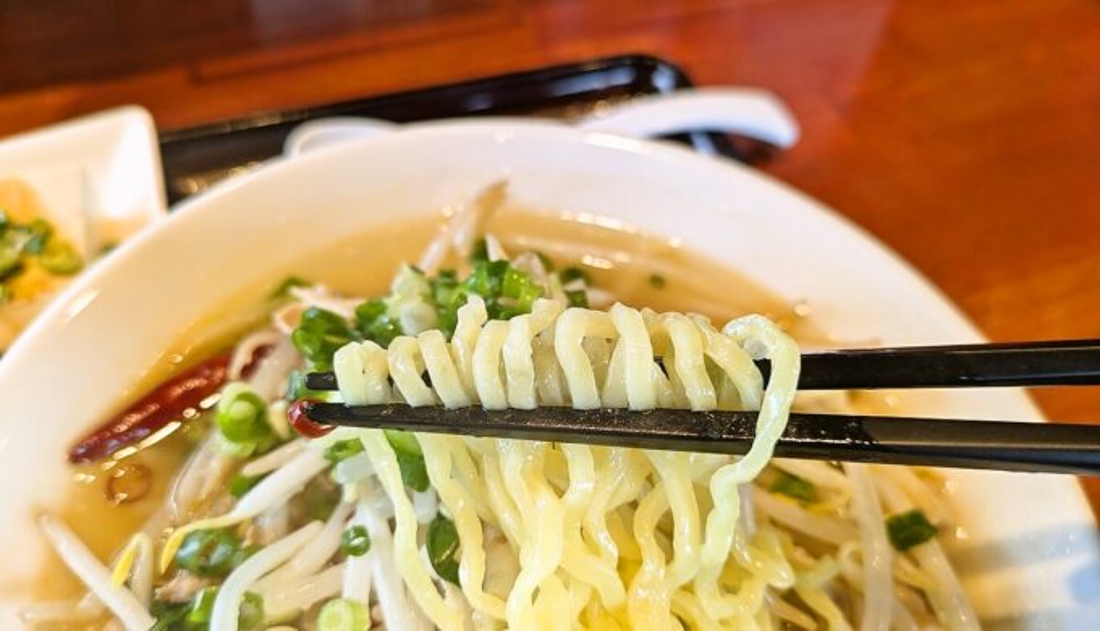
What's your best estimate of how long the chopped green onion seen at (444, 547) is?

12 millimeters

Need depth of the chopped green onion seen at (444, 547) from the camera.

262 millimeters

